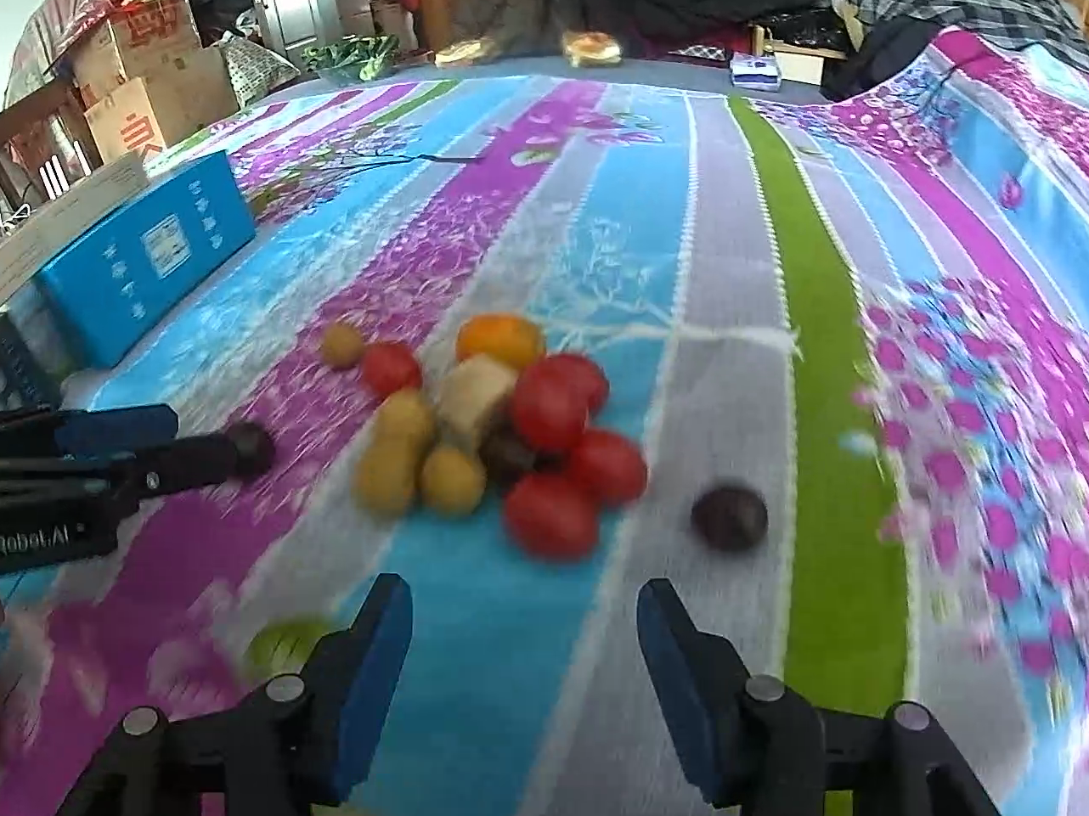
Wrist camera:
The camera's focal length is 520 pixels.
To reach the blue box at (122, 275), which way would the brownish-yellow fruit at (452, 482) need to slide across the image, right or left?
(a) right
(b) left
b
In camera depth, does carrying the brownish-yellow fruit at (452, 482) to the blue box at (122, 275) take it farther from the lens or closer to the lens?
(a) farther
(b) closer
a
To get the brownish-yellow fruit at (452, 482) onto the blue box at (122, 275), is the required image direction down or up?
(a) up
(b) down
a
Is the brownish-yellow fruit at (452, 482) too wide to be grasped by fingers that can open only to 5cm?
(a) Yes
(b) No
b
